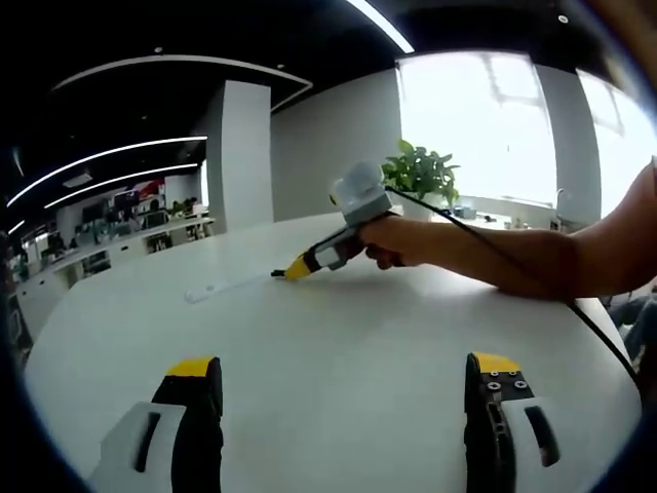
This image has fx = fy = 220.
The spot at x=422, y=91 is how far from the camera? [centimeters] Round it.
181 centimeters.
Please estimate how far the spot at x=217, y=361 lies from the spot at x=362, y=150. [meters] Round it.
2.70 meters.
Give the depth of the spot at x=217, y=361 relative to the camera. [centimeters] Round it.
9 centimeters.
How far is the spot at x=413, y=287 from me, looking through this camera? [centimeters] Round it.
30 centimeters.
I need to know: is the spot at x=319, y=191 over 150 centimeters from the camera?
Yes.
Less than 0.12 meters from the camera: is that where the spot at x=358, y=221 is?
No.
